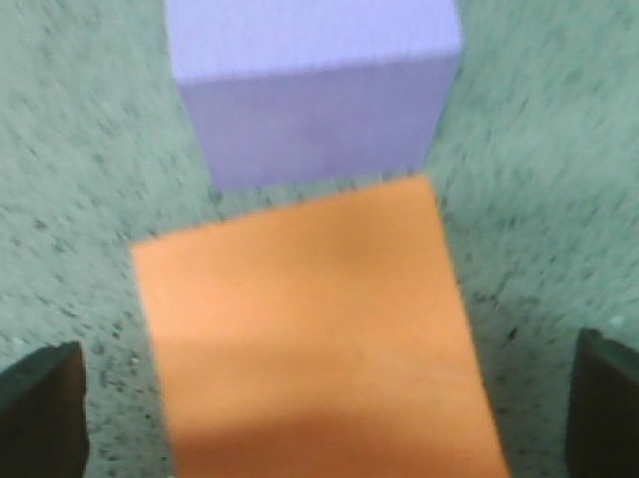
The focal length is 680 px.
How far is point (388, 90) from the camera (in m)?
0.151
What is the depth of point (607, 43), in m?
0.210
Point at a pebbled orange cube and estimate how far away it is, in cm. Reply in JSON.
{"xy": [330, 423], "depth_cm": 11.8}
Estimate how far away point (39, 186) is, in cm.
19.5
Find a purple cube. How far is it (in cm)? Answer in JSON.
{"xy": [315, 38], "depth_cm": 14.1}
